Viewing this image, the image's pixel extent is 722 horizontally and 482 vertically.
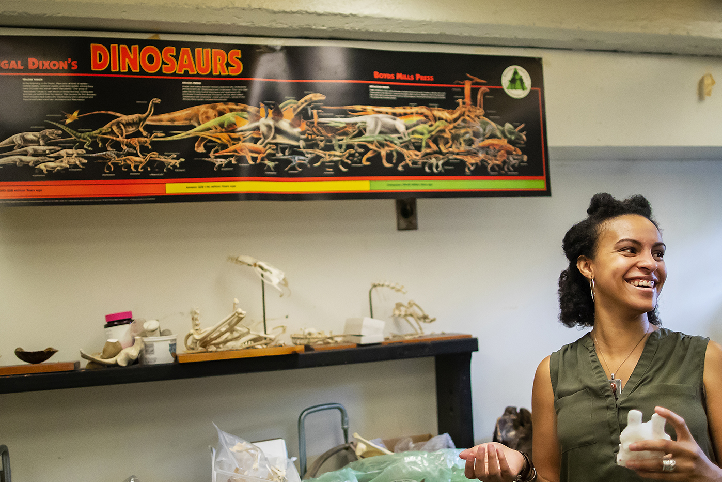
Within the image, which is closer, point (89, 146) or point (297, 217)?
point (89, 146)

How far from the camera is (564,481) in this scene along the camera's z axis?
4.89 ft

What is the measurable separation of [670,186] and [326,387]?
1980 millimetres

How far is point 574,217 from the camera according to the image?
10.1 feet

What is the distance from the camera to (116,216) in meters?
2.54

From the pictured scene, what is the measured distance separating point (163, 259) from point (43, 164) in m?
0.56

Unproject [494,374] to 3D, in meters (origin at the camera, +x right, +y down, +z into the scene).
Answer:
(0.60, 0.60, 2.89)

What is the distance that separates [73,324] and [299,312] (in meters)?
0.86

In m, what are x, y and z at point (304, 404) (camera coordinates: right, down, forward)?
(-0.23, 0.66, 2.62)

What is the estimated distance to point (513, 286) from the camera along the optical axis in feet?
9.75

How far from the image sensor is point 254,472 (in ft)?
6.89

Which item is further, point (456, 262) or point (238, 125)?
point (456, 262)

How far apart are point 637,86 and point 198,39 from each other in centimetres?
187

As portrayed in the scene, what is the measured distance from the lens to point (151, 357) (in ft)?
7.27

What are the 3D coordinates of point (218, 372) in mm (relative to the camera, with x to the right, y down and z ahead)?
(-486, 450, 2225)

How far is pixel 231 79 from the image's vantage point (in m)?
2.41

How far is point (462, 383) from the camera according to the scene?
103 inches

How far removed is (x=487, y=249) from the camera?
9.65ft

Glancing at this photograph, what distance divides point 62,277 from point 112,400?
1.63 feet

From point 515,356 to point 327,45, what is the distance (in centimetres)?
157

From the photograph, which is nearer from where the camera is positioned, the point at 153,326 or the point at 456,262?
the point at 153,326
